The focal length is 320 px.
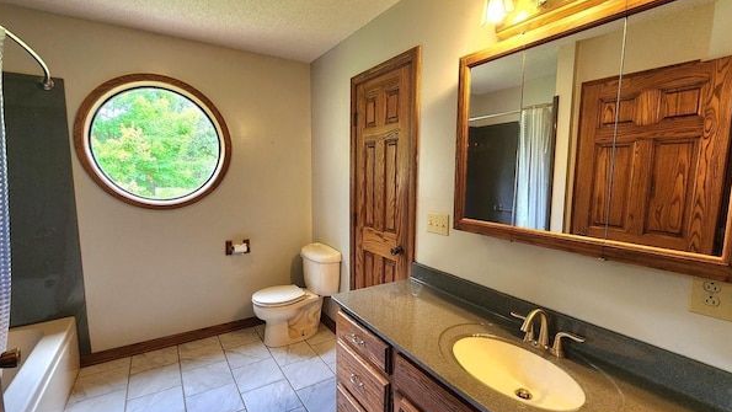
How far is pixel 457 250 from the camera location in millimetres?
1628

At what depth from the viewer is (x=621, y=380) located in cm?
100

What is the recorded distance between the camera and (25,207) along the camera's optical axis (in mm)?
1997

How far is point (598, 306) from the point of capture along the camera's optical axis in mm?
1114

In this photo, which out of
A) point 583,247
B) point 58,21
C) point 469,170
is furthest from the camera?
point 58,21

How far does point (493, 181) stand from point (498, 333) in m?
0.63

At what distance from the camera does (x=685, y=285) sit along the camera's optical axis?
3.07 feet

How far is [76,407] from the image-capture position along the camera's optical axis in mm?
1848

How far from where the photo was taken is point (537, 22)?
1.22 meters

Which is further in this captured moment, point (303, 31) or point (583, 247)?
point (303, 31)

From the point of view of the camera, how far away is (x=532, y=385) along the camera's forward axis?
1.13 meters

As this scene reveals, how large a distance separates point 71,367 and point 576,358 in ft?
9.23

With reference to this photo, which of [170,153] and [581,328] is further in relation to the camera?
[170,153]

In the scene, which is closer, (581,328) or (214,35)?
(581,328)

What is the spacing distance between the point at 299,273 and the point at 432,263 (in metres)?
1.68

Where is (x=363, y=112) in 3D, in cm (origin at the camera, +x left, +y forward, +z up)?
(2, 227, 65)

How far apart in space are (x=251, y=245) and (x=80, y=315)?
1.23m

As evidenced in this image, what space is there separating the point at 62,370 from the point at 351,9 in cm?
273

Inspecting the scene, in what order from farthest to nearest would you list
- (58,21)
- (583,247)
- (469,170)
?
(58,21)
(469,170)
(583,247)

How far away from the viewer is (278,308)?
2.45m

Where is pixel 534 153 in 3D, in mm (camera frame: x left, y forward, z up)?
(-648, 1265, 203)

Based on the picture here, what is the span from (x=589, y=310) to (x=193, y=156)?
272cm

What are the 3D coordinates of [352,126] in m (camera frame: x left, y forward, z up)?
(0.10, 2.38, 0.58)
